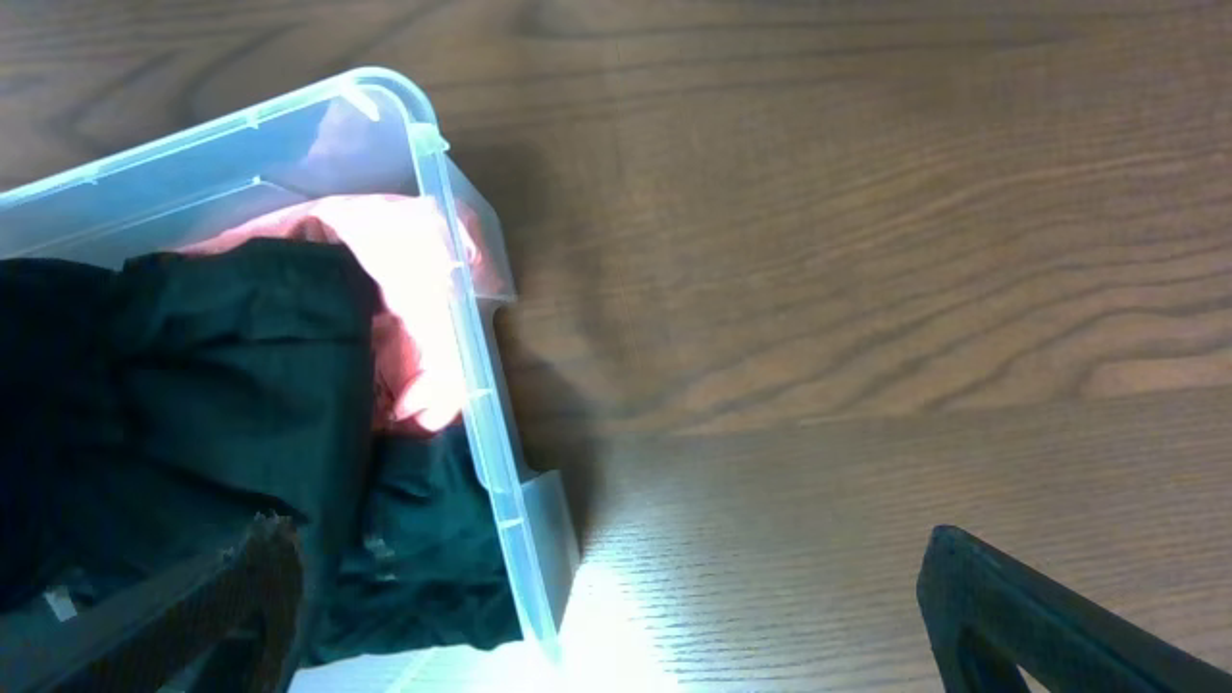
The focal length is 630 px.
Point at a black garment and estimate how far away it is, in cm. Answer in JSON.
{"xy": [420, 593], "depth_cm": 30.9}
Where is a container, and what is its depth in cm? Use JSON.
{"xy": [339, 137], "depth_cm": 27.9}
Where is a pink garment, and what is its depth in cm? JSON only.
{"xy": [391, 228], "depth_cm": 29.9}
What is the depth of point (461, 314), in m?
0.24
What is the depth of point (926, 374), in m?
0.34
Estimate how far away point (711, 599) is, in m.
0.36
